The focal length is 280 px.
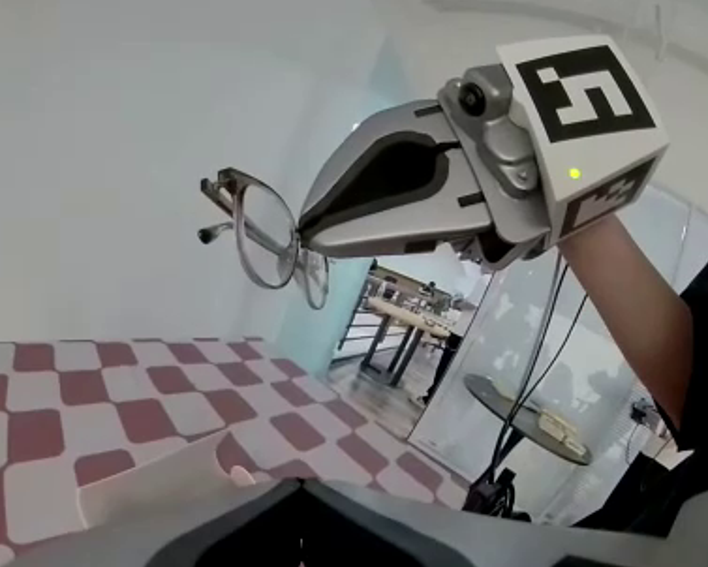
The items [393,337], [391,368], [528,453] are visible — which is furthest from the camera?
[393,337]

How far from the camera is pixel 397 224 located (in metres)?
0.155

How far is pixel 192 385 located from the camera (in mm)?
395

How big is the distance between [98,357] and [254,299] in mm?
1088

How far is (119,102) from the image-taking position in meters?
0.651

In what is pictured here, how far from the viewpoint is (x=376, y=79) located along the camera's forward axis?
5.291ft

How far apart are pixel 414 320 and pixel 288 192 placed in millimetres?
1946

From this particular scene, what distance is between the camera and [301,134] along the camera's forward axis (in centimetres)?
132.2

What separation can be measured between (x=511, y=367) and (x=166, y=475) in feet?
6.947

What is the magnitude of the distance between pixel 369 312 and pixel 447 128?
2998mm

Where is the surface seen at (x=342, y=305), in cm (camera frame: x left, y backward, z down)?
(8.2, -214.0, 16.0)

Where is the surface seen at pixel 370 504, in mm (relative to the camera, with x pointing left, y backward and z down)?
(-8, -73, 68)

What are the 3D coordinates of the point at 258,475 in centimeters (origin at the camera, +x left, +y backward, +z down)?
(11.0, -27.7, 23.1)

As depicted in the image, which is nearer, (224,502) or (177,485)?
(224,502)

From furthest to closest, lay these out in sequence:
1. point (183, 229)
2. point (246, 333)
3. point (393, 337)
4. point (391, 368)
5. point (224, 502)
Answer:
point (393, 337) > point (391, 368) > point (246, 333) > point (183, 229) > point (224, 502)

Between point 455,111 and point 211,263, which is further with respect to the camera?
point 211,263

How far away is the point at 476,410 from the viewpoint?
189.0 centimetres

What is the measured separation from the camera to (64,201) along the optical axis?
0.599m

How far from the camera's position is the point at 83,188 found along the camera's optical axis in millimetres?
640

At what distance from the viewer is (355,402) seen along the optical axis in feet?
7.628

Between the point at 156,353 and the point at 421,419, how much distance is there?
203.2cm

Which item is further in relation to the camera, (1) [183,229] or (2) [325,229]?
(1) [183,229]

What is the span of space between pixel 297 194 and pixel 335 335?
1181mm
